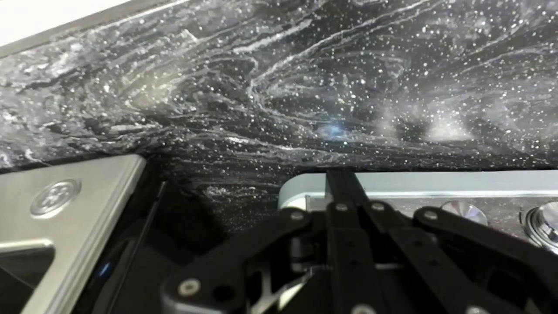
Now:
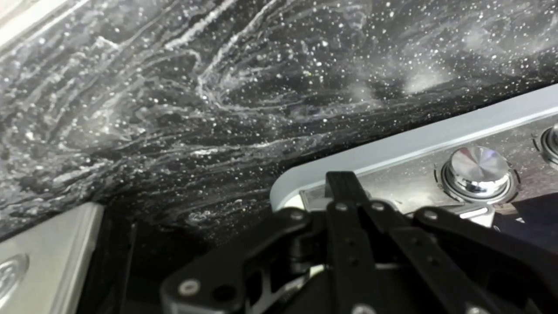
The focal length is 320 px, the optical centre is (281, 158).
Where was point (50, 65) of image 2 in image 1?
[141, 40]
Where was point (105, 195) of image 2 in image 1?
[147, 151]
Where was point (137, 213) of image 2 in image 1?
[166, 173]
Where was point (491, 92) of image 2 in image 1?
[498, 160]
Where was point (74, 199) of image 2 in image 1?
[121, 146]
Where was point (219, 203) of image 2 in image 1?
[236, 185]
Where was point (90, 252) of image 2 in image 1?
[128, 194]
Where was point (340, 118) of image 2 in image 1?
[358, 145]
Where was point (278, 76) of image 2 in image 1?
[316, 96]
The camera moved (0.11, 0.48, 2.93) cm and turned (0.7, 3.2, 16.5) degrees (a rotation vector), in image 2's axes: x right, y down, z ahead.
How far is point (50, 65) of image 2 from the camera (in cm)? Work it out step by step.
Match in image 1: (141, 40)
Lens distortion: small
With the camera's turn undone = (141, 40) rotated by (-0.7, -3.2, -16.5) degrees = (92, 89)
Parallax in x = 92 − 50 = 42 px
Pixels from centre = 92 − 281 = -189 px
Depth = (focal length × move right − pixels from centre × move ahead) ÷ parallax = (320 × 0.11 − (-189) × 2.93) ÷ 42 = (35.2 − (-553.77)) ÷ 42 = 588.97 ÷ 42 = 14.0 cm
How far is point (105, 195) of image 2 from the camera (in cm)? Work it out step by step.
Match in image 1: (147, 151)
Lens distortion: small
With the camera's turn undone = (147, 151) rotated by (-0.7, -3.2, -16.5) degrees = (130, 197)
Parallax in x = 130 − 105 = 25 px
Pixels from centre = 130 − 281 = -151 px
Depth = (focal length × move right − pixels from centre × move ahead) ÷ parallax = (320 × 0.11 − (-151) × 2.93) ÷ 25 = (35.2 − (-442.43)) ÷ 25 = 477.63 ÷ 25 = 19.1 cm
